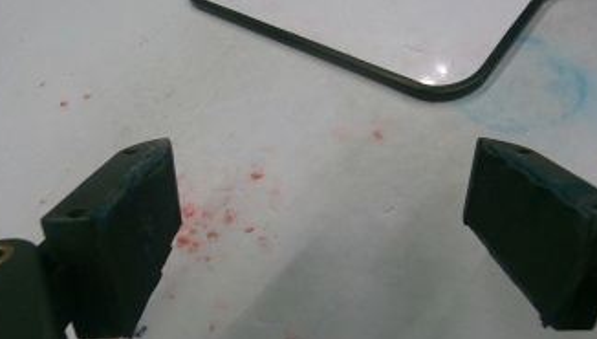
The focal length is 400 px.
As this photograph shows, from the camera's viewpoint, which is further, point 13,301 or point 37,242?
point 37,242

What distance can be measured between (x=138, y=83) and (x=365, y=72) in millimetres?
104

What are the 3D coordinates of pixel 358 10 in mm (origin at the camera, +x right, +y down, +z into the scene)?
(26, -69, 174)

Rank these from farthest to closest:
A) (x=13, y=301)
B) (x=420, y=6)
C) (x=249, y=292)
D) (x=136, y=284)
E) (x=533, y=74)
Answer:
(x=420, y=6)
(x=533, y=74)
(x=249, y=292)
(x=136, y=284)
(x=13, y=301)

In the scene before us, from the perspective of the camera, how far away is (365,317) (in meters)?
0.109

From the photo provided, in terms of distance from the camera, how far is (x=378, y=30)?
0.165 m

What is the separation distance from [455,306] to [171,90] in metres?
0.141

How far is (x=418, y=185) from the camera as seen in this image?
0.418 feet

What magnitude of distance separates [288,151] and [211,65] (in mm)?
64

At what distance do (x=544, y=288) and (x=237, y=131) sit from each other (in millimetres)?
114

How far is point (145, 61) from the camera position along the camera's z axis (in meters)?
0.191

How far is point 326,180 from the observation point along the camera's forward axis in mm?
135

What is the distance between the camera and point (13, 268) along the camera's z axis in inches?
2.53

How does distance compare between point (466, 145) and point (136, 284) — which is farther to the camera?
point (466, 145)

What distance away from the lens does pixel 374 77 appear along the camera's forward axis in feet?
0.505

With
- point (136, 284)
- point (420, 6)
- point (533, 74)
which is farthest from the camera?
point (420, 6)

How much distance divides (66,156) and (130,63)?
5.5cm

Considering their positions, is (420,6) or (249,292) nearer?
(249,292)

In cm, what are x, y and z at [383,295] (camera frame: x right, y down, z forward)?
(2.4, 3.6, 11.1)

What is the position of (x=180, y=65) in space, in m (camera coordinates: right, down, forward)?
(-0.054, -0.048, 0.185)

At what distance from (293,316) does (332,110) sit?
76mm

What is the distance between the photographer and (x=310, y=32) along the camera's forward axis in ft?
0.568

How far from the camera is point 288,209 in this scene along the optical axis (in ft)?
0.434
